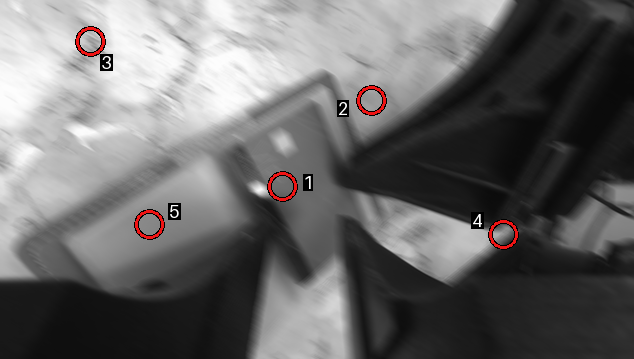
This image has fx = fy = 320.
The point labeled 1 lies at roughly 6.5 in from the camera.
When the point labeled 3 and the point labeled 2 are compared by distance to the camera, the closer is the point labeled 3.
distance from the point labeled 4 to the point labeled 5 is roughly 13.3 in
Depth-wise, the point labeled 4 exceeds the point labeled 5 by 8.2 in.
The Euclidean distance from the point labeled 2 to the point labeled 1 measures 3.5 in.
